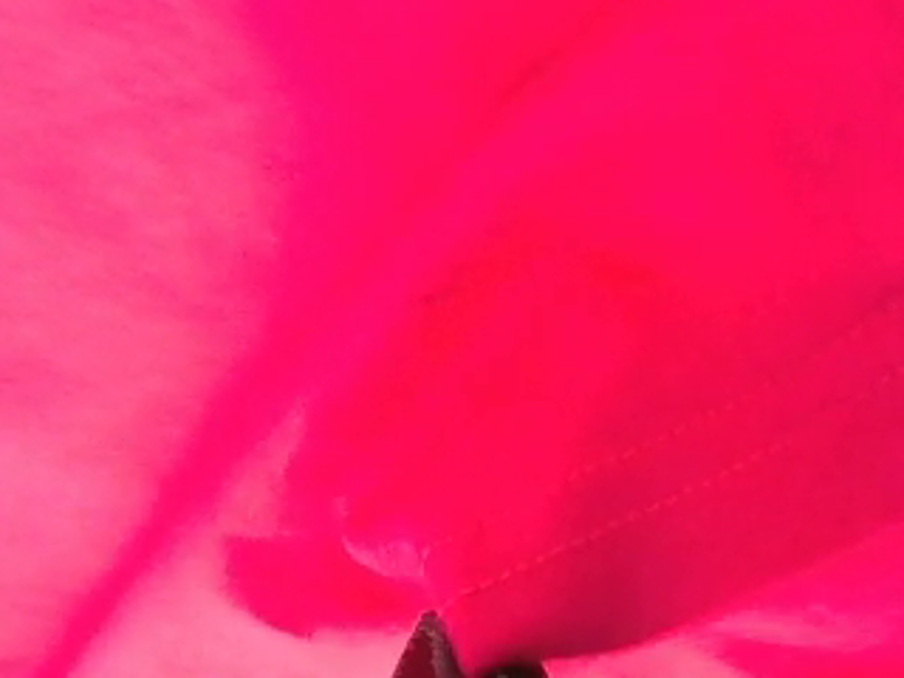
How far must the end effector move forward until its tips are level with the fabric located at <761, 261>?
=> 0.017 metres
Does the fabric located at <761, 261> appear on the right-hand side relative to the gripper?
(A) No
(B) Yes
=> B
